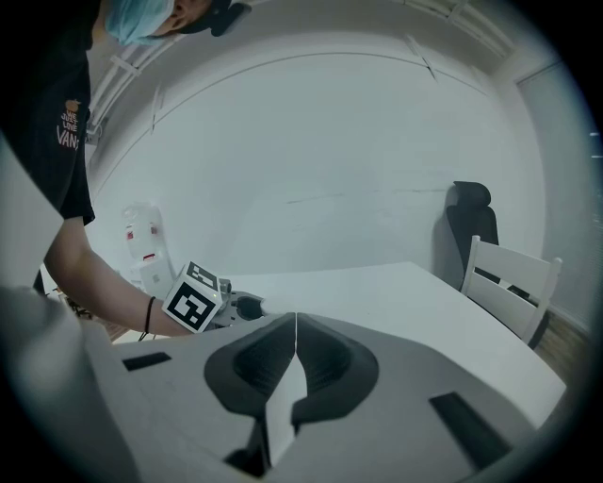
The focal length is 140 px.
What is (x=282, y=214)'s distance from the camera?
78.8cm

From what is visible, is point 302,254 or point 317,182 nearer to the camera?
point 317,182

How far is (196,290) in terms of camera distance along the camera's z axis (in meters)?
0.15

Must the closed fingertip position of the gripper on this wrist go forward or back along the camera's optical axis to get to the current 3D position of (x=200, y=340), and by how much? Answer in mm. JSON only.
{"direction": "back", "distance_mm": 48}

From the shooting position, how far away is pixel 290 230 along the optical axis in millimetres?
799

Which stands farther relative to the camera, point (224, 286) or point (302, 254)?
point (302, 254)

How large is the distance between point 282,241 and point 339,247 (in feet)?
1.08

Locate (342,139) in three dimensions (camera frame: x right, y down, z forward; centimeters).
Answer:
(24.1, -57.1, 66.9)

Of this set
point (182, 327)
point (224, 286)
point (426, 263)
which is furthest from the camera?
point (426, 263)

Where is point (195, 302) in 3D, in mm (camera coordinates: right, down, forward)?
(-133, 77, 152)

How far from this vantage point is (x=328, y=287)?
437 millimetres

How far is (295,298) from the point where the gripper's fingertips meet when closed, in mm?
315

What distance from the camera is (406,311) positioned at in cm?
25.5

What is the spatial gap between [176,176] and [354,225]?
1306 millimetres

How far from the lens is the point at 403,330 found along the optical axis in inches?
8.28

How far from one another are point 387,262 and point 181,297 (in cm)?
91.9

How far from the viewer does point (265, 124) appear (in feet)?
2.29

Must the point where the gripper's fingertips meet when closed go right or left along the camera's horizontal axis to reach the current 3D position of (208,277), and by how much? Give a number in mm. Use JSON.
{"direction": "left", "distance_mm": 133}

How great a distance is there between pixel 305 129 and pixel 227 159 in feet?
1.66

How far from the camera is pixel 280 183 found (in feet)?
2.48

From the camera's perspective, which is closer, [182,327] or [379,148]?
[182,327]

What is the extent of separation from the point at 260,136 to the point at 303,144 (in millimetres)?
270

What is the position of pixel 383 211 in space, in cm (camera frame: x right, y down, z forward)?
(47.3, -17.0, 71.4)

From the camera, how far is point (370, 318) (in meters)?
0.27

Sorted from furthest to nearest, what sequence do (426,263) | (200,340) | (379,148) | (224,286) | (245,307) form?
(426,263) > (379,148) > (245,307) > (224,286) > (200,340)

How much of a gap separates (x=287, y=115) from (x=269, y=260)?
34.75 inches

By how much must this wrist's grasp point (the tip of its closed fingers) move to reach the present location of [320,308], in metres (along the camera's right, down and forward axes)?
(0.062, 0.114, 0.231)
